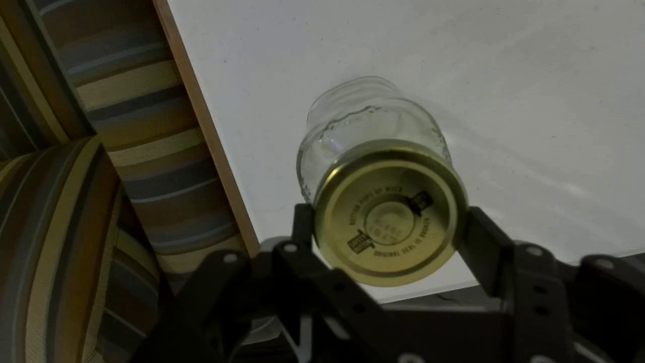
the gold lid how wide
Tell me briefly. My estimate is 2.6 inches.
